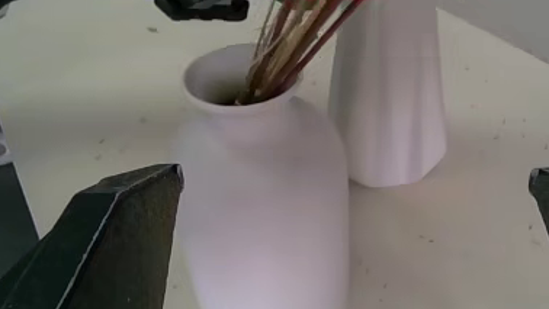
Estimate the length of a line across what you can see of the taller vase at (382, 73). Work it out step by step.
Actual span ≈ 6.4 cm
Endpoints: (332, 77), (441, 70)
Span in pixels = sqrt((441 - 332)^2 + (77 - 70)^2) = 109 px
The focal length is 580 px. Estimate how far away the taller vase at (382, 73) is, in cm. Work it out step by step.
Distance from the camera = focal length * actual span / span in pixels = 580 * 6.4 / 109 = 34.1 cm
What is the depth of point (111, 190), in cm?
7.7
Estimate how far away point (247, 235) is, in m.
0.226
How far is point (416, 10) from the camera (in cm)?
30.5
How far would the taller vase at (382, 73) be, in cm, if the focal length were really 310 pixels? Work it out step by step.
Distance from the camera = focal length * actual span / span in pixels = 310 * 6.4 / 109 = 18.2 cm
